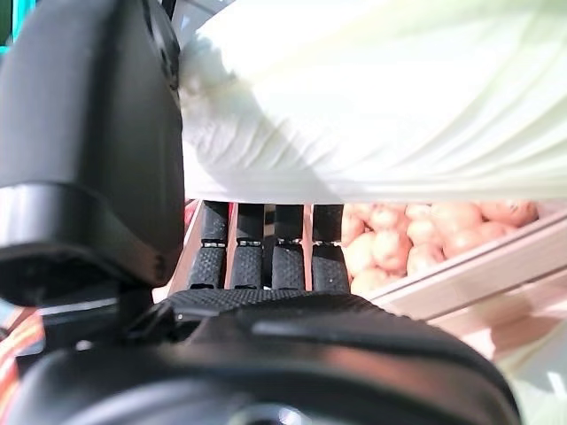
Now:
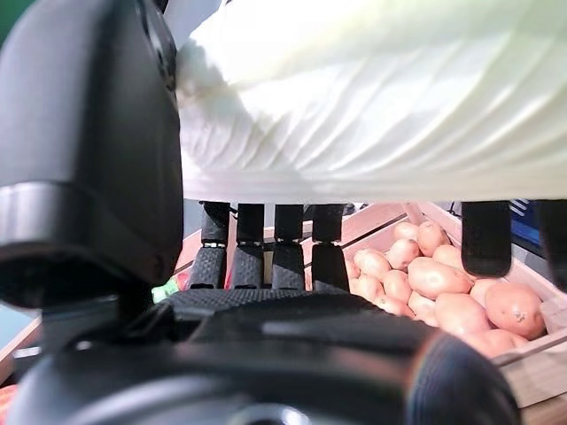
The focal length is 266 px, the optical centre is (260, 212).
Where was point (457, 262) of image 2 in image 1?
hidden
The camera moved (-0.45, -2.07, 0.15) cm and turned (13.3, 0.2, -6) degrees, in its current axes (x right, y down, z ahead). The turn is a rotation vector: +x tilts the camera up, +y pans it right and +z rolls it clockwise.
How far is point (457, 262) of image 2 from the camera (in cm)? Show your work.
In image 1: hidden, so can't triangulate
Depth by eye: about 43.5 cm
